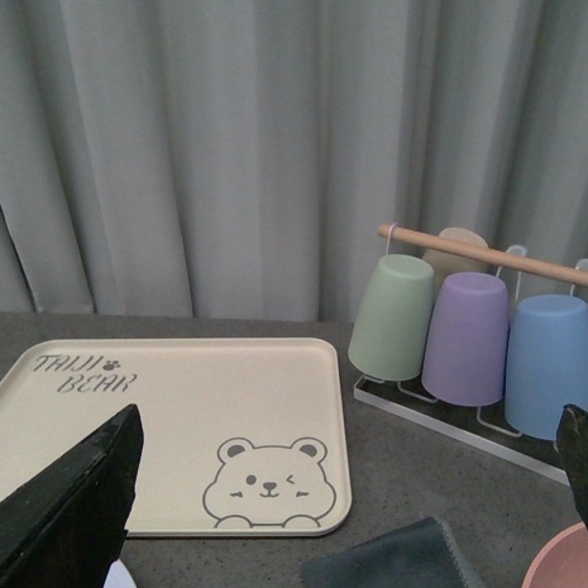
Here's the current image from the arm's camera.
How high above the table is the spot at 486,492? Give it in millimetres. About 0 mm
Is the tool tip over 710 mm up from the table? No
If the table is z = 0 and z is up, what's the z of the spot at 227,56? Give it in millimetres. About 328 mm
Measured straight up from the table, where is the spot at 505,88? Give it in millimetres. About 295 mm
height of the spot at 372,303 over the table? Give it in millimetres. About 129 mm
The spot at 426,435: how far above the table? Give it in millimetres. About 0 mm
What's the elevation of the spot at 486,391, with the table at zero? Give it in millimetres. About 76 mm
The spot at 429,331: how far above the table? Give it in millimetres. About 111 mm
